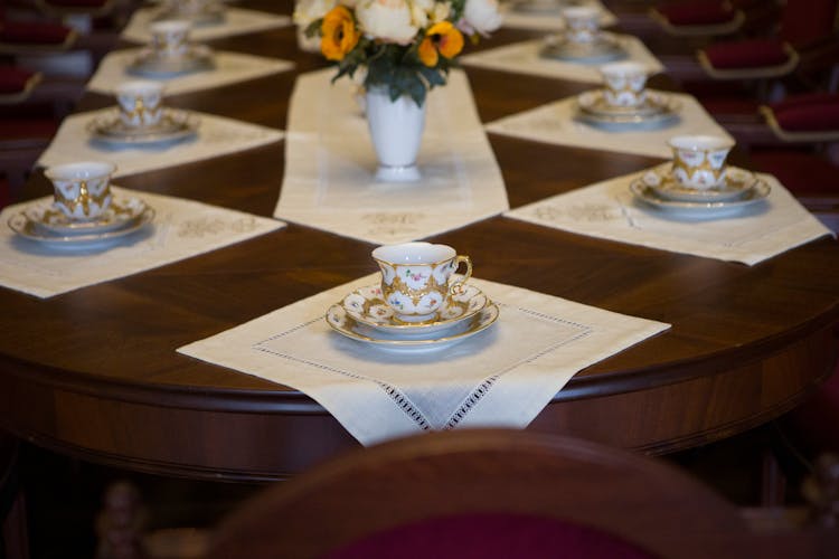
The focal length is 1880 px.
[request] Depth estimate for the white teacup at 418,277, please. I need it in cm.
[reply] 221.3
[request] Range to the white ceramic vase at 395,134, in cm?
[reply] 285.9
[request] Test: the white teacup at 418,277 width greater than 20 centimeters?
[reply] No.
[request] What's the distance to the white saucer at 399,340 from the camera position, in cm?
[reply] 219.7
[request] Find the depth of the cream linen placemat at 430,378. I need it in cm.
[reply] 212.3
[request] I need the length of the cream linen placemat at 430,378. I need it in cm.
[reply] 56.2
